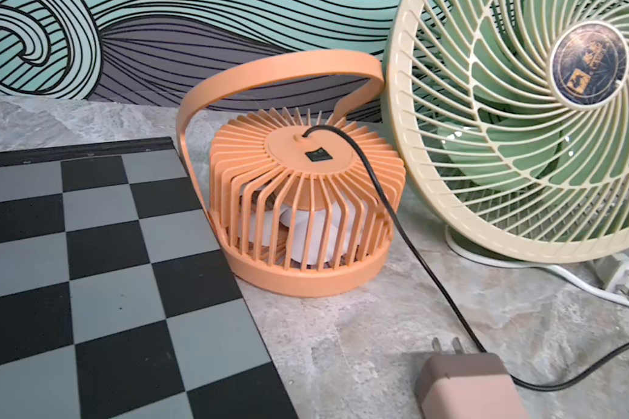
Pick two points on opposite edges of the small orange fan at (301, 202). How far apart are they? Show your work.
Real size ≈ 12.9 cm
Edges: (268, 57), (323, 295)
Apparent size = sqrt((323 - 268)^2 + (295 - 57)^2) = 244 px
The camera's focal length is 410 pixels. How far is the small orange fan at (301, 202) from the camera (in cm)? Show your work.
Distance = focal length * real size / apparent size = 410 * 12.9 / 244 = 21.7 cm
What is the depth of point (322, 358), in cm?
21.5
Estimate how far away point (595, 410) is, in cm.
21.6
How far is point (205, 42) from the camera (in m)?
0.432
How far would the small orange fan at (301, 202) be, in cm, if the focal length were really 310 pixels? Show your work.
Distance = focal length * real size / apparent size = 310 * 12.9 / 244 = 16.4 cm
